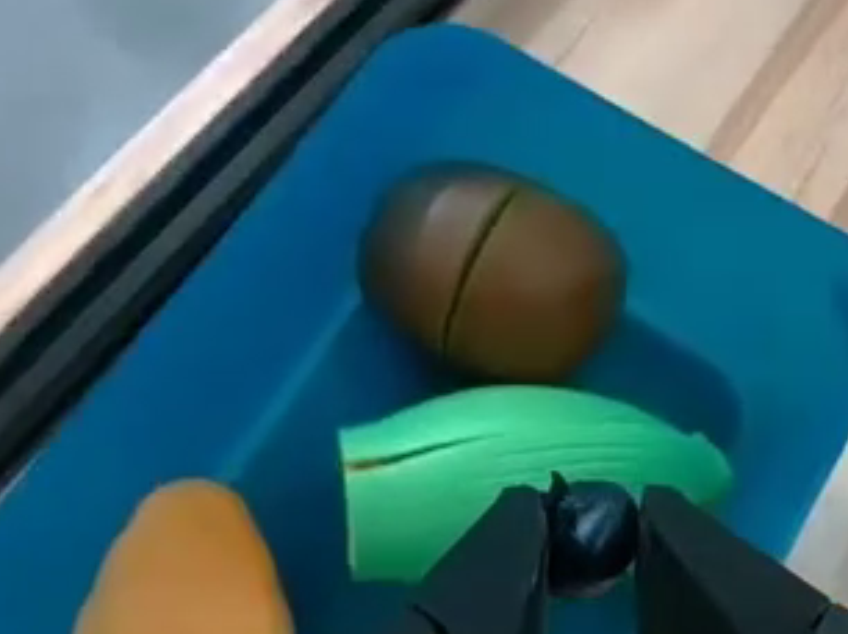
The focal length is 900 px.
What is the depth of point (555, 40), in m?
0.28
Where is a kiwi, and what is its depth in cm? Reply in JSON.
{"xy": [491, 269], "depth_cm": 20.6}
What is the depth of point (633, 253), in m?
0.23
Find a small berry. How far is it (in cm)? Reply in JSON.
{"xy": [594, 530], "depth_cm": 10.0}
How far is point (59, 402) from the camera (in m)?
0.23
